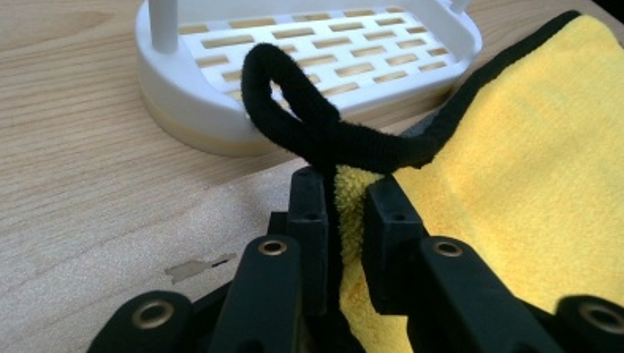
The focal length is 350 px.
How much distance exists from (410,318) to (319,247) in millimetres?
26

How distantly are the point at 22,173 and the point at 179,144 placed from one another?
0.145 ft

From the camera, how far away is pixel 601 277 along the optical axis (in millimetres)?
133

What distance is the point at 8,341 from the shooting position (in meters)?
0.077

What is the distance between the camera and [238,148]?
4.62 inches

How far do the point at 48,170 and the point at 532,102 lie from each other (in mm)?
236

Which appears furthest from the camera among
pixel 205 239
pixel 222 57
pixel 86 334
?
pixel 222 57

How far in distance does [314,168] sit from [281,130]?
0.56 inches

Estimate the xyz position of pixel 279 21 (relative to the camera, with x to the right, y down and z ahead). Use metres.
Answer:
(-0.015, -0.069, 0.153)

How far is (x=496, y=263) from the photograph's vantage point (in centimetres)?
11.6

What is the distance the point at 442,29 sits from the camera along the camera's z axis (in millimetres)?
187

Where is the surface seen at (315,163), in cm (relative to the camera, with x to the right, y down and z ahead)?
(0.1, -0.3, 9.3)

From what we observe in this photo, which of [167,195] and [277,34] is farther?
[277,34]

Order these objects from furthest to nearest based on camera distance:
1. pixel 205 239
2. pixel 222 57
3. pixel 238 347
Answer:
pixel 222 57 > pixel 205 239 > pixel 238 347

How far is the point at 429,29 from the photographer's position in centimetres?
19.2

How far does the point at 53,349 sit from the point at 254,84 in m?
0.080

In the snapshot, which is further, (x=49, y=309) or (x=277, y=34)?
(x=277, y=34)

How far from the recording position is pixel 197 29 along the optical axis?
13.3cm

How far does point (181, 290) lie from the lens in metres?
0.094

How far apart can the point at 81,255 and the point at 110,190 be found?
0.067ft

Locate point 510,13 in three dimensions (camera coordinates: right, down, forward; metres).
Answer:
(0.162, -0.133, 0.281)

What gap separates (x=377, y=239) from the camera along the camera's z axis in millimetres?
78

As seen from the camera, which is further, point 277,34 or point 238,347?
point 277,34
